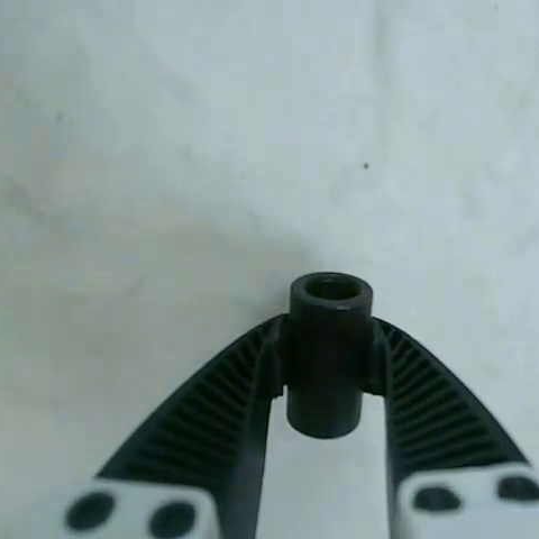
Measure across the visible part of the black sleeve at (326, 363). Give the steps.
True size ≈ 4.3 cm
Edge pixels: (322, 438), (331, 272)
Size in pixels = √((331 − 322)² + (438 − 272)²) = 166 px
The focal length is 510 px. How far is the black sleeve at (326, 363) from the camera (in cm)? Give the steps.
Distance from the camera = focal length × true size / size in pixels = 510 × 4.3 / 166 = 13.2 cm
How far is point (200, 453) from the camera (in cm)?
8.8
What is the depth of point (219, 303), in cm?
16.1
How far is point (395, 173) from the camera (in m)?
0.154
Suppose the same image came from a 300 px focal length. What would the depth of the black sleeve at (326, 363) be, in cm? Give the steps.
Distance from the camera = focal length × true size / size in pixels = 300 × 4.3 / 166 = 7.8 cm
